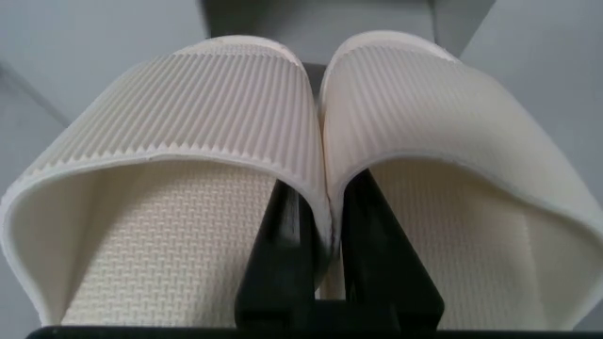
which one is more distant the spot at 127,47 or the spot at 223,16
spot at 223,16
I wonder if the spot at 124,33 is further away from the camera than the spot at 216,210. (Y/N)
Y.
depth of the spot at 120,67
In cm, please. A rough figure will do. Just the number.
35
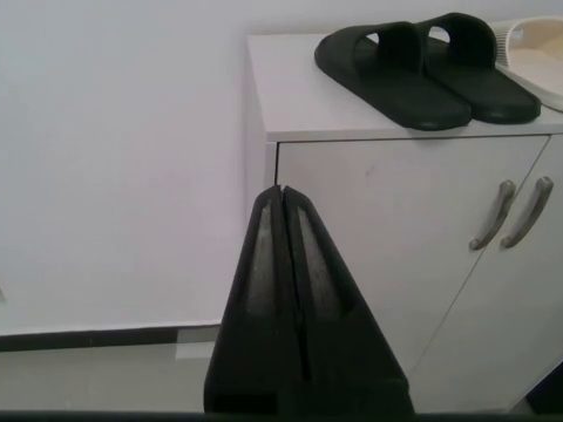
which one is more distant the spot at 401,258 or the spot at 119,235
spot at 119,235
I wonder if the spot at 69,346 is further away from the camera than the spot at 494,383. (Y/N)
Y.
depth of the spot at 11,81
In cm, please. A rough figure will do. Just the number.
55
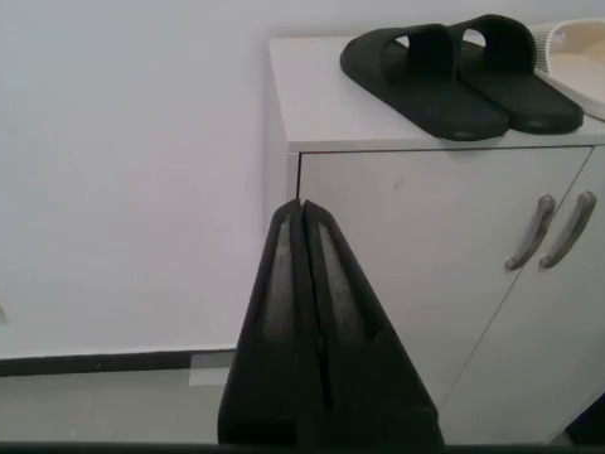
which one is more distant the spot at 78,275 or the spot at 56,395
spot at 56,395
I wonder if the spot at 556,83 is further away from the camera than the spot at 20,376. (Y/N)
N.
depth of the spot at 483,360
In cm, please. A rough figure will do. Just the number.
63
